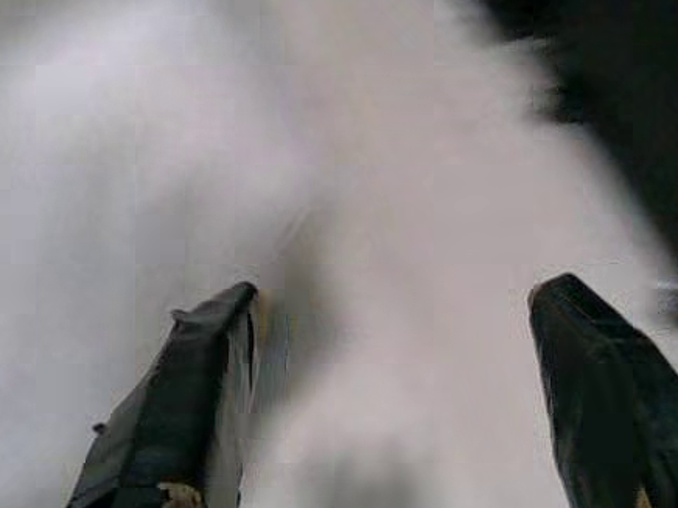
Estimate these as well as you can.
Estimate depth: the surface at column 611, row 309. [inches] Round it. around 4 inches
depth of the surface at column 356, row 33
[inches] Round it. around 35 inches
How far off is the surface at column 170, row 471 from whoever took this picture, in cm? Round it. around 7 centimeters
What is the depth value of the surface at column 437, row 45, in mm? around 887 millimeters
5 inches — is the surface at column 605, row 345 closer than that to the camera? yes
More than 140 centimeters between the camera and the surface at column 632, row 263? no
